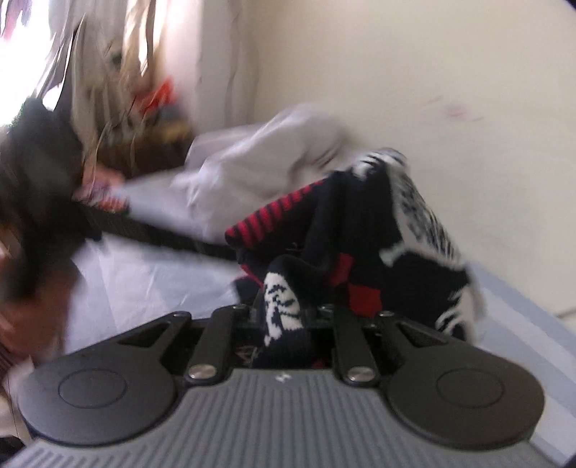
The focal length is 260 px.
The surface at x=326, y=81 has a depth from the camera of 47 cm.
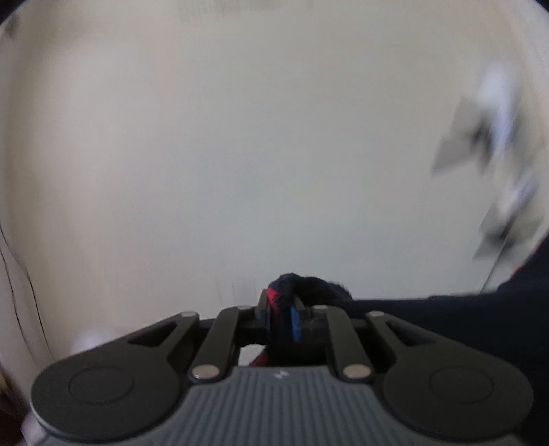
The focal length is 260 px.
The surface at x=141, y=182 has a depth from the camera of 36 cm.
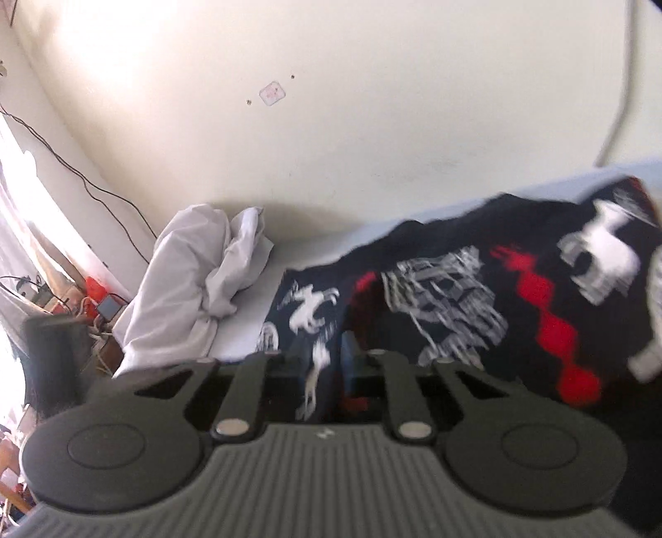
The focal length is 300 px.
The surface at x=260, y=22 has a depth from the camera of 23 cm.
